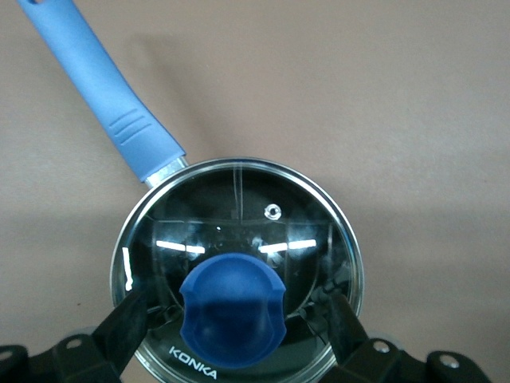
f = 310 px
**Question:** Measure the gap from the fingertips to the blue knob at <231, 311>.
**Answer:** 4 mm

